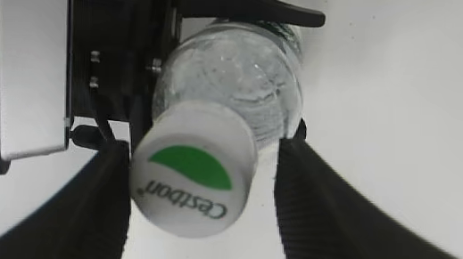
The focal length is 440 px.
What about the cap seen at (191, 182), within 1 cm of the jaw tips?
No.

